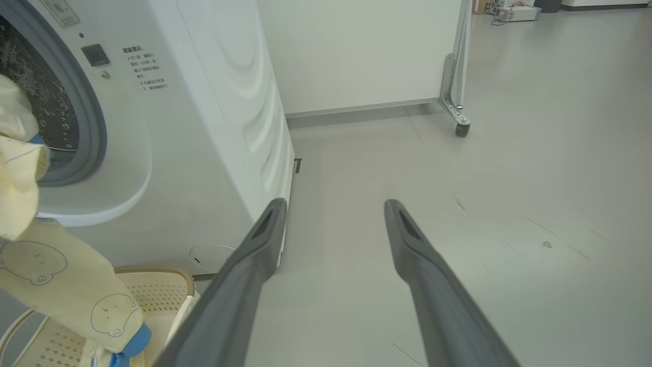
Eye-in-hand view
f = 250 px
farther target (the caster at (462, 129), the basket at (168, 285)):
The caster
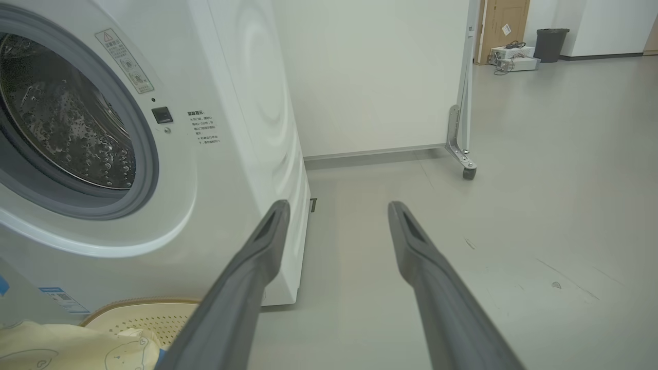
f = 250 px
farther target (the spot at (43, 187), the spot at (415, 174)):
The spot at (415, 174)
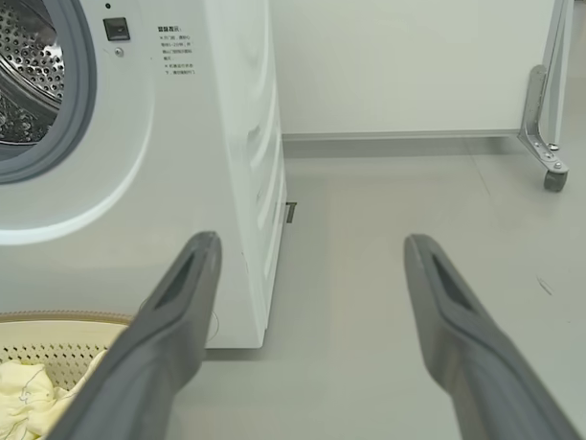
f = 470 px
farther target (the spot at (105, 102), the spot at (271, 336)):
The spot at (271, 336)
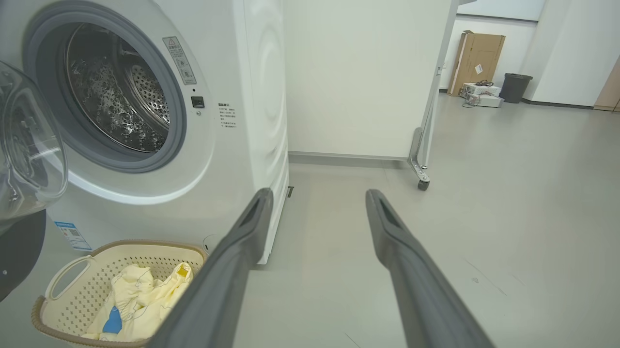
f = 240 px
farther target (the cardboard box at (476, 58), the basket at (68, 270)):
The cardboard box
